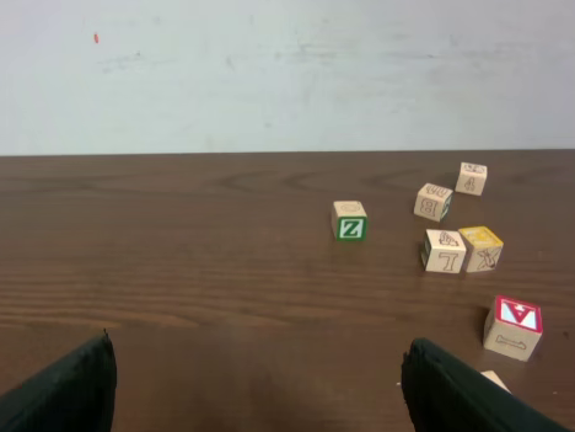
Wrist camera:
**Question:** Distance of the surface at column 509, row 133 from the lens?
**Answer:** Roughly 62.3 cm from the viewpoint.

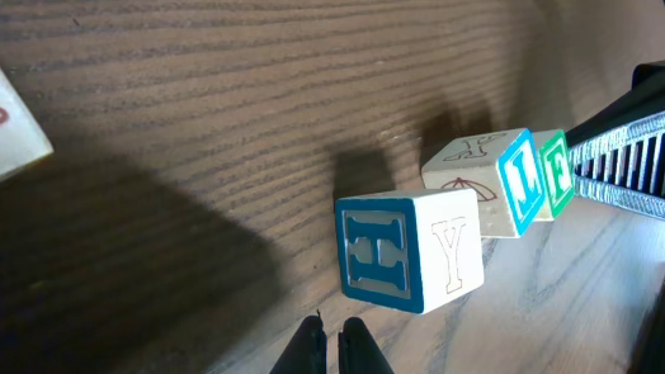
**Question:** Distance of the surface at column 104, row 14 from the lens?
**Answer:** Roughly 8.4 cm from the viewpoint.

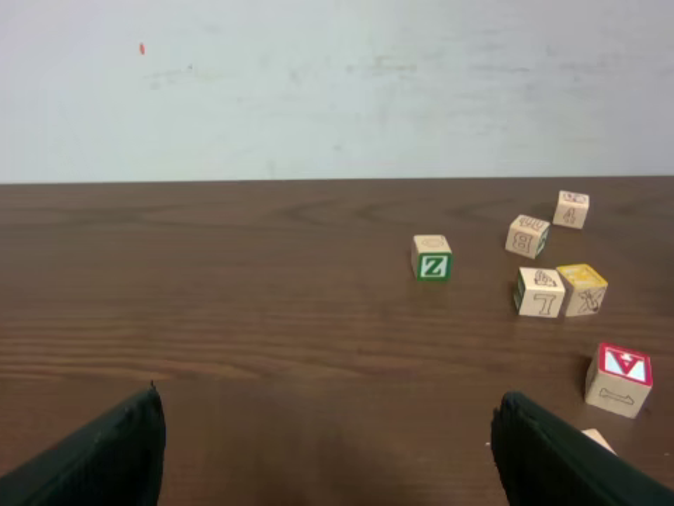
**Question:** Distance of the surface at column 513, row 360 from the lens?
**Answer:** Roughly 33.2 cm from the viewpoint.

